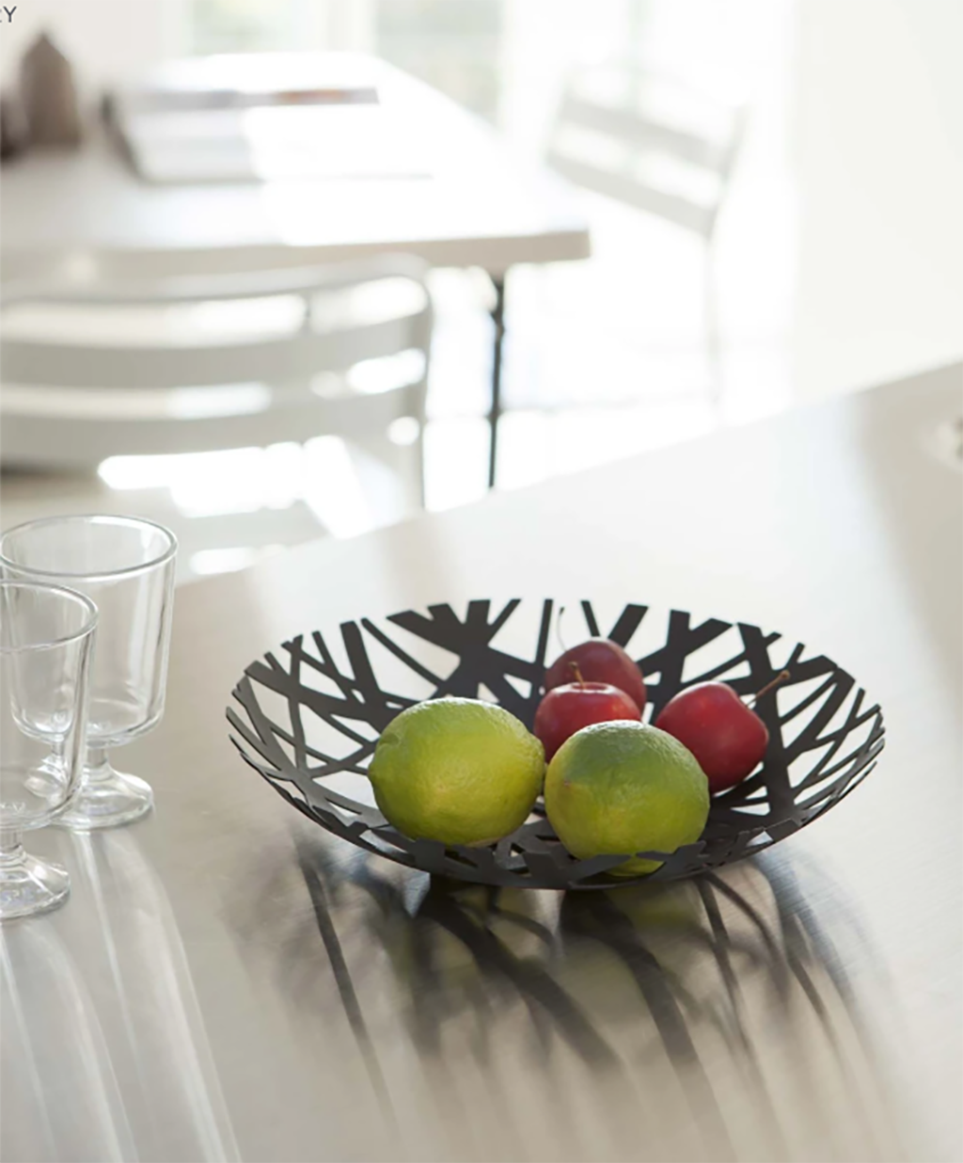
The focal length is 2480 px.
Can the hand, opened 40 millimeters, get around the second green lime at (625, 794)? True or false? False.
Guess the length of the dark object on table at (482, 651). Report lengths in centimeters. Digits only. 28.2
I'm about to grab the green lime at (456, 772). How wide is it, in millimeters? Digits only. 56
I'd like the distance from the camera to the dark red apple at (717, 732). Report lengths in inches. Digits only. 39.5
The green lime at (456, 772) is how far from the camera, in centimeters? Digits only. 95.9
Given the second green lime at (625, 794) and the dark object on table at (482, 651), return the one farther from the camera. dark object on table
